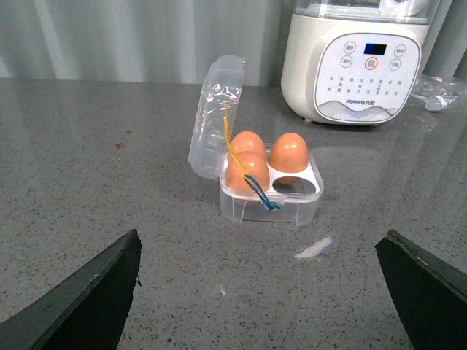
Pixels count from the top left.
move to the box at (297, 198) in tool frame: right 1.9 inches, then down 2.9 inches, then forward 5.4 inches
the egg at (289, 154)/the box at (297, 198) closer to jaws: box
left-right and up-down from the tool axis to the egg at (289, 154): right 1.9 inches, then down 2.2 inches
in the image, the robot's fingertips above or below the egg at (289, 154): below
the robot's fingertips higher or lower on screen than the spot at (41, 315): higher
